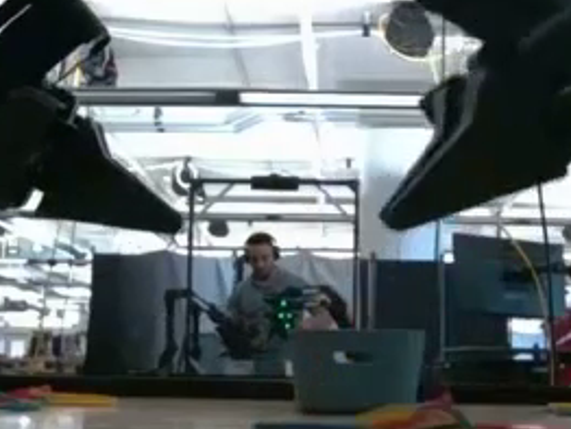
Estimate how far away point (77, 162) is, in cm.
37.8
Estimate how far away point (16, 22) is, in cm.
36.2
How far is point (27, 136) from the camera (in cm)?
30.8
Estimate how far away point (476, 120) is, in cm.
31.2
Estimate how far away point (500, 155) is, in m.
0.32
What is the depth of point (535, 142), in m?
0.30
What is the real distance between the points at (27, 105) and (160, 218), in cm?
10.8
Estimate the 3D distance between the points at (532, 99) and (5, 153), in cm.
22.7
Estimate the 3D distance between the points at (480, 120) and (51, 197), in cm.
21.3
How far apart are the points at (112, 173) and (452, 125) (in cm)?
18.1
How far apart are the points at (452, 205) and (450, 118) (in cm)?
5.7
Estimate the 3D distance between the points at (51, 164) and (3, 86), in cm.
5.7
